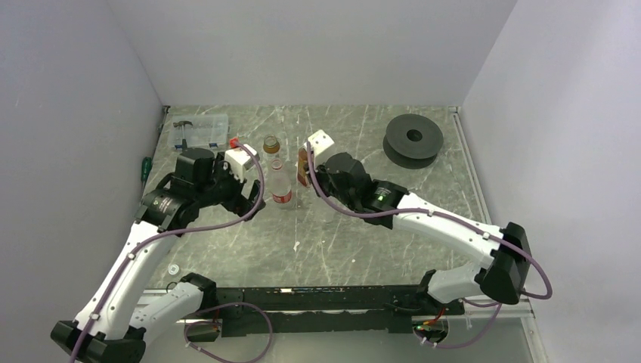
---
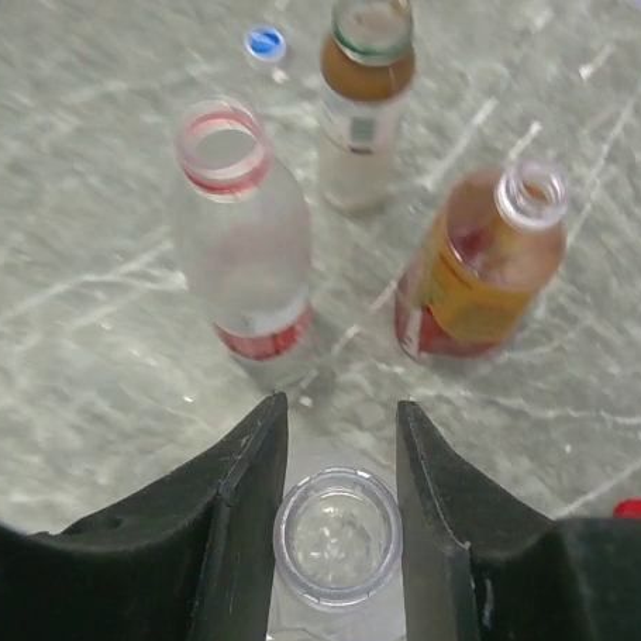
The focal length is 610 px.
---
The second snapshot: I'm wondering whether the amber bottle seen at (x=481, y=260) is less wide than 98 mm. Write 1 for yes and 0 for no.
1
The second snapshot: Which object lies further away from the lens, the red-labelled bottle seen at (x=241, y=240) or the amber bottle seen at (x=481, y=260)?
The amber bottle.
